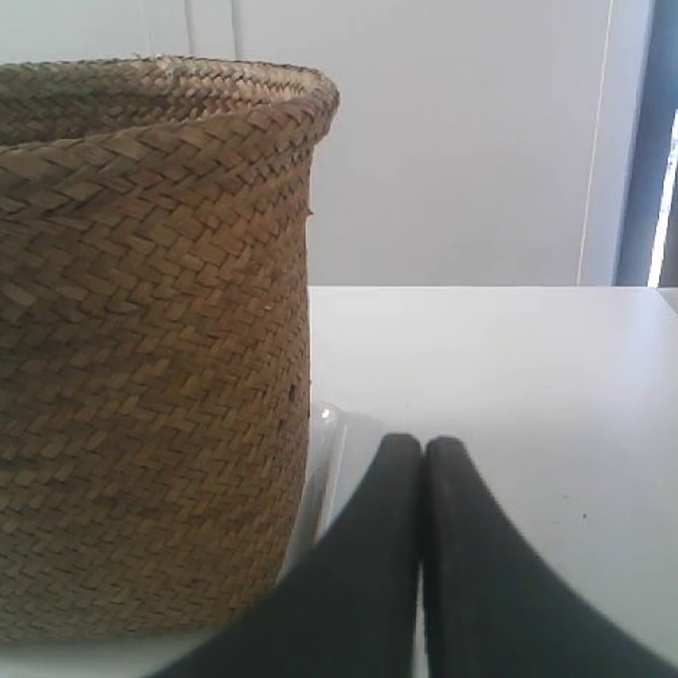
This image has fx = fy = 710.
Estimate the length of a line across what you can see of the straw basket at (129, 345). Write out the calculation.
Actual size: about 29.8 cm
Edges: (149, 58), (149, 633)
Size in pixels = 633 - 58 = 575 px
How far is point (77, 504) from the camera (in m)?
0.27
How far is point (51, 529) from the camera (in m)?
0.27
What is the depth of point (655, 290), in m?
0.72
